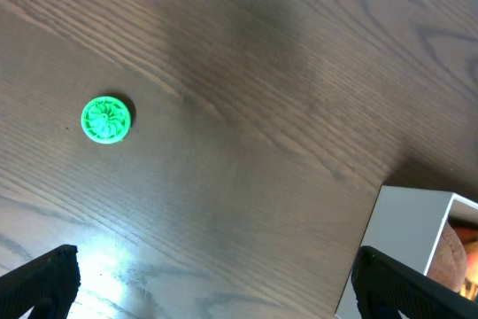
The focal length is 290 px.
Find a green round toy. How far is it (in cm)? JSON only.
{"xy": [106, 115], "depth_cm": 31.4}
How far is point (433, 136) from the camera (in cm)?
41.0
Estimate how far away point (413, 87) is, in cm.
40.6
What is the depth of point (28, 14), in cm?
32.5
